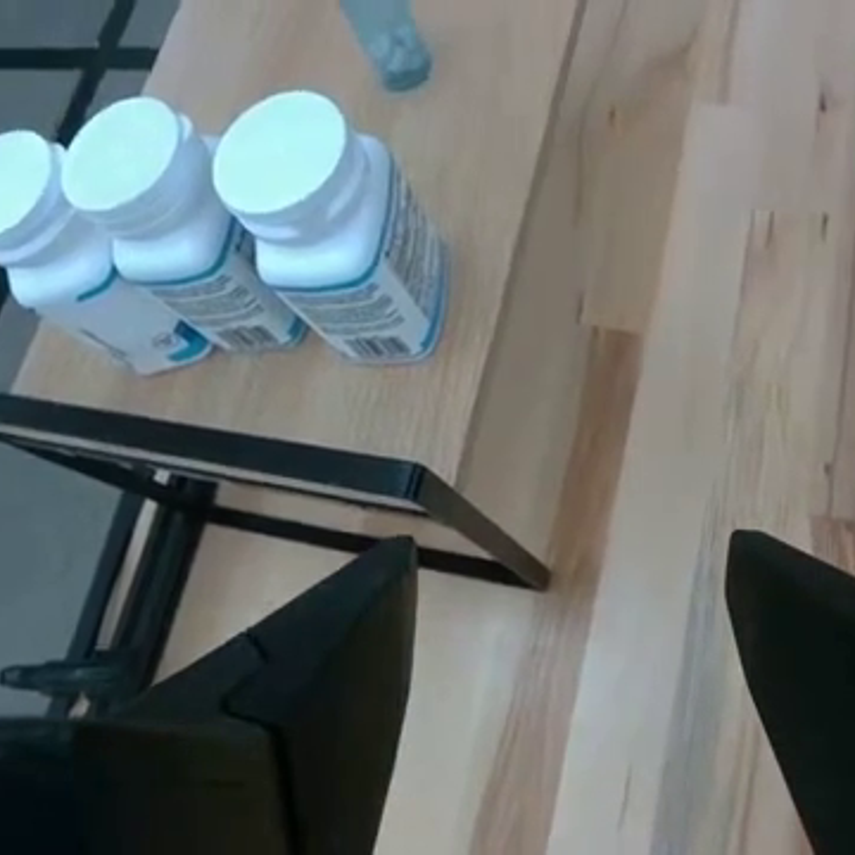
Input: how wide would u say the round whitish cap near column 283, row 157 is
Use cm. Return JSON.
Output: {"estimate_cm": 4}
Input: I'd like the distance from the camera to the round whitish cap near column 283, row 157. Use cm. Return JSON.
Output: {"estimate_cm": 20}
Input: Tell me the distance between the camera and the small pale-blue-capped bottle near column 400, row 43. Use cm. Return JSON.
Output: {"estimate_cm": 29}
